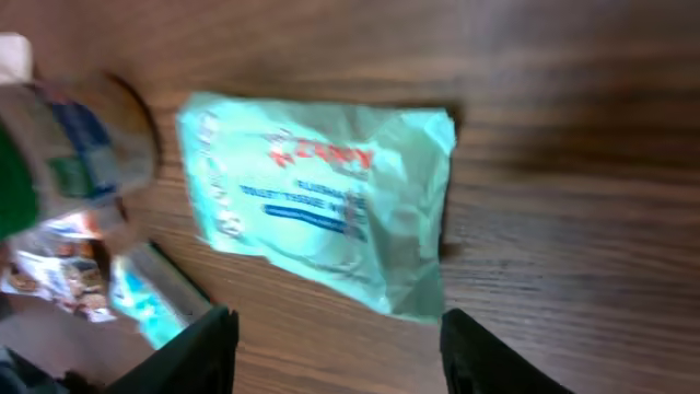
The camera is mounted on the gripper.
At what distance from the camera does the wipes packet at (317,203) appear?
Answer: 13.4 cm
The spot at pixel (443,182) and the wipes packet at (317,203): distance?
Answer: 4.6 cm
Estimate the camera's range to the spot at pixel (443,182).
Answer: 12.4 cm
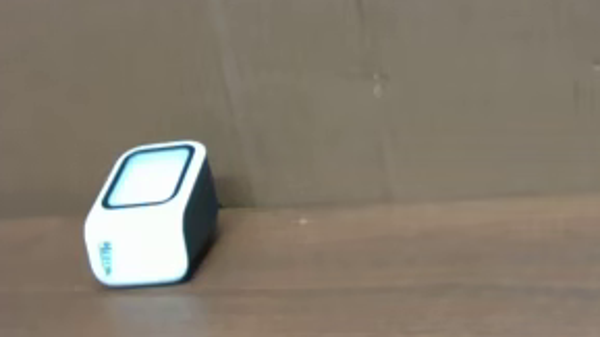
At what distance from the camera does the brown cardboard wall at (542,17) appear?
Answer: 55.5 cm
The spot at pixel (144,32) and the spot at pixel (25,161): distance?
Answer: 24.7 cm
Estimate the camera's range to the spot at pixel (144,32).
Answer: 69.5 cm
